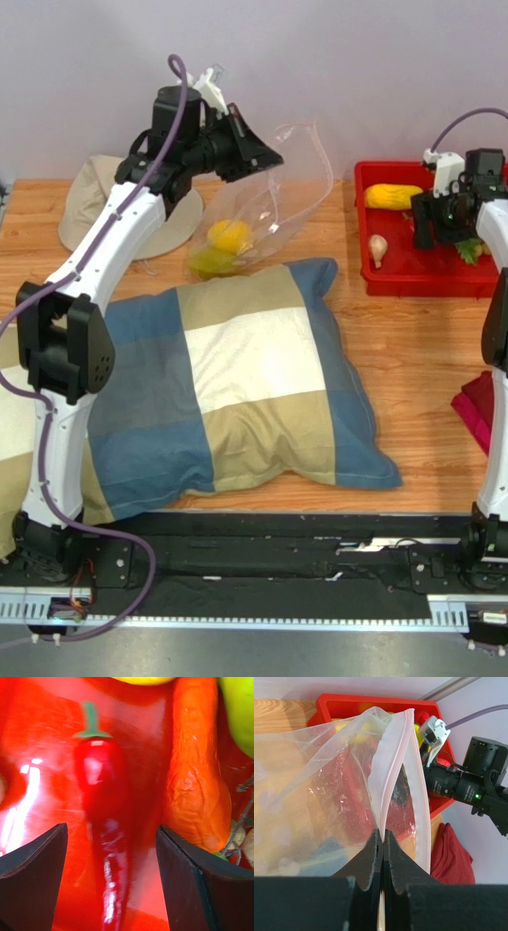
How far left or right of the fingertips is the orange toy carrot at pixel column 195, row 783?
4.9 cm right.
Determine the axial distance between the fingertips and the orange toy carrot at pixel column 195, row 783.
1.0 cm.
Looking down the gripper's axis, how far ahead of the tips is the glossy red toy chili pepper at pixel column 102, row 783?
1.6 cm.
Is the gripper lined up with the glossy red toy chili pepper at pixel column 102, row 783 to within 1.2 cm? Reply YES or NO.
NO.
